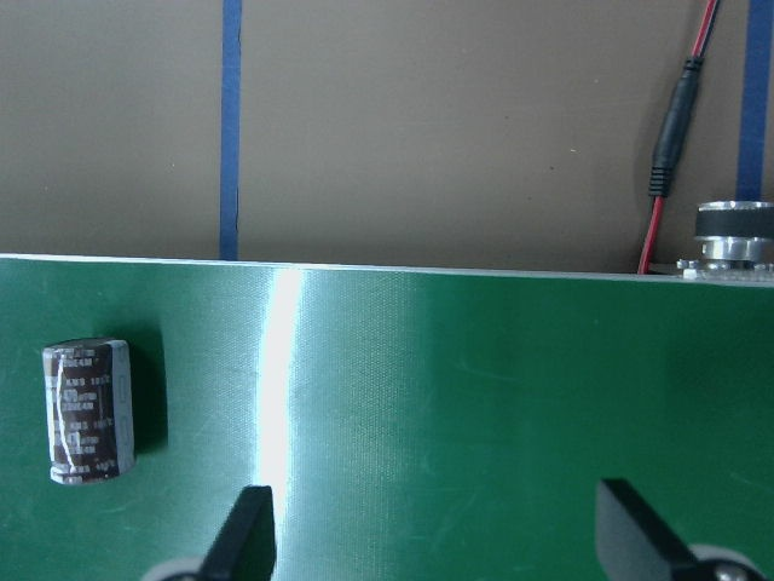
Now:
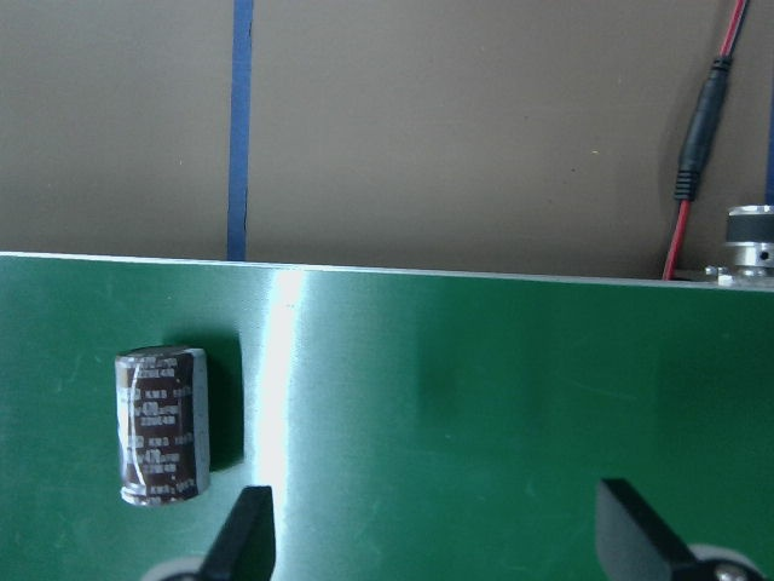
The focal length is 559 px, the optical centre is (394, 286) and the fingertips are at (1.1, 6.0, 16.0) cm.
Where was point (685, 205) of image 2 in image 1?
[658, 201]
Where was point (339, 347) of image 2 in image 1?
[330, 345]
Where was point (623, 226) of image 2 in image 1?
[600, 222]
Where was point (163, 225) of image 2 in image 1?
[157, 225]
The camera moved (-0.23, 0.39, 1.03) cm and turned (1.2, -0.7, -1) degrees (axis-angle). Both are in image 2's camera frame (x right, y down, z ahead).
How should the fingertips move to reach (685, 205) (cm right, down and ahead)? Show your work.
Match in image 1: (658, 201)
Lens distortion: small
Without the rotation = (658, 201) rotated by (-1.2, 0.7, 1) degrees = (667, 217)
Shift in x = 667 - 685 = -18 px
Pixels from centre = 667 - 394 = 273 px
Depth = (focal length · move right - pixels from centre · move ahead) / shift = (559 · (-0.23) - 273 · 1.03) / (-18) = (-128.57 - 281.19) / (-18) = -409.76 / (-18) = 22.8 cm
Right of the camera = (x - centre x) · depth / focal length = (685 - 394) · 22.8 / 559 = 11.9 cm
Down from the camera = (y - centre y) · depth / focal length = (205 - 286) · 22.8 / 559 = -3.3 cm
From the fingertips = (right, down, depth) - fingertips = (11.9, -3.3, 22.8) - (1.1, 6.0, 16.0) = (10.8, -9.3, 6.8) cm
Would the fingertips close on that exact spot? no
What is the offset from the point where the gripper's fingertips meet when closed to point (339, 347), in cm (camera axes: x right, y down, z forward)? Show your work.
Match in image 1: (330, 345)
Lens distortion: small
Without the rotation = (330, 345) rotated by (-1.2, 0.7, 1) degrees = (336, 356)
Shift in y = 356 - 347 = 9 px, too small to triangulate
Depth by eye ≈ 21.1 cm
Right of the camera = (x - centre x) · depth / focal length = (339 - 394) · 21.1 / 559 = -2.1 cm
Down from the camera = (y - centre y) · depth / focal length = (347 - 286) · 21.1 / 559 = 2.3 cm
From the fingertips = (right, down, depth) - fingertips = (-2.1, 2.3, 21.1) - (1.1, 6.0, 16.0) = (-3.2, -3.7, 5.1) cm
Would the fingertips close on that exact spot? no
